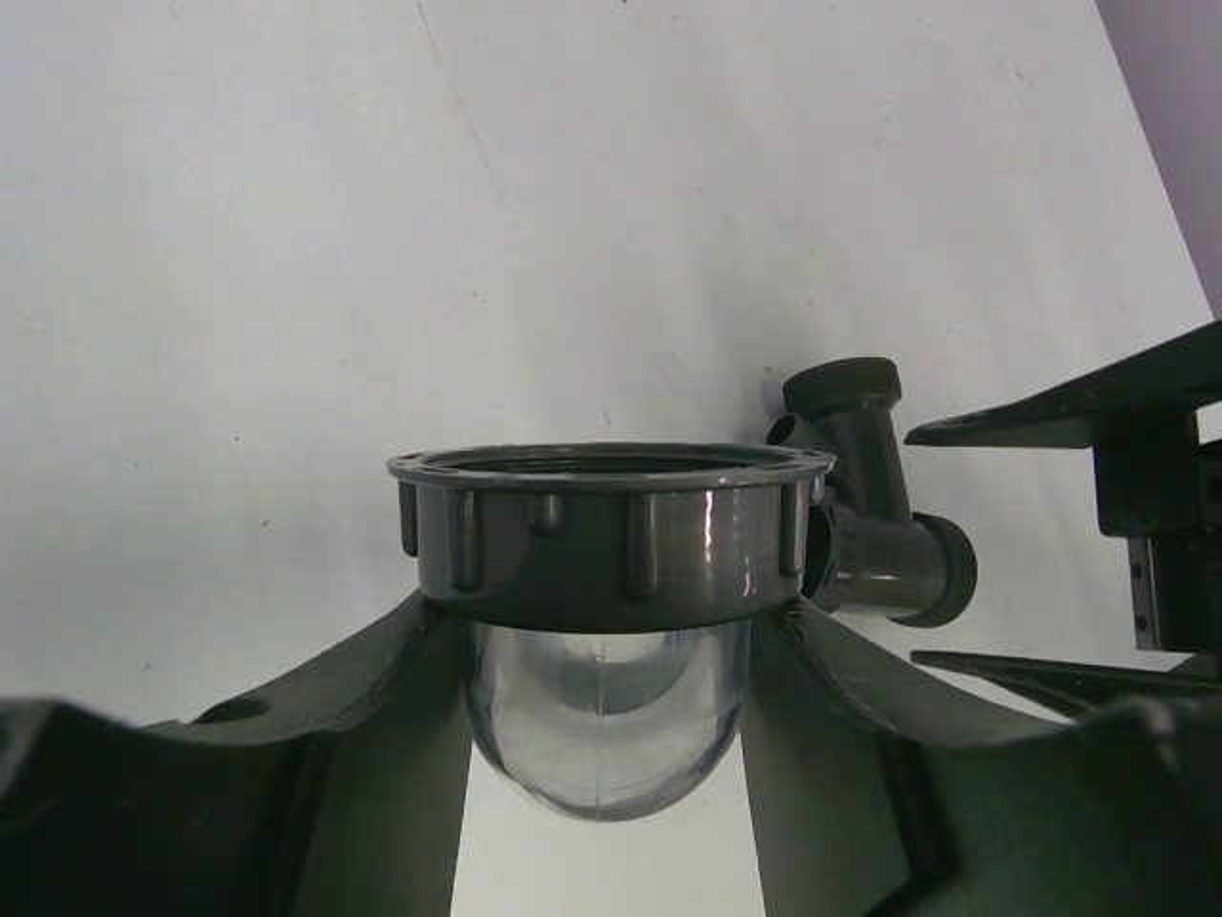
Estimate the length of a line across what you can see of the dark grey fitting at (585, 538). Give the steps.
True size ≈ 6.2 cm
Opposite edges: (403, 538), (804, 538)
Apparent size = 804 - 403 = 401 px
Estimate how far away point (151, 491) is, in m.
0.26
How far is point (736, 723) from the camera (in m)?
0.12
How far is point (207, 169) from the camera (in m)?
0.29
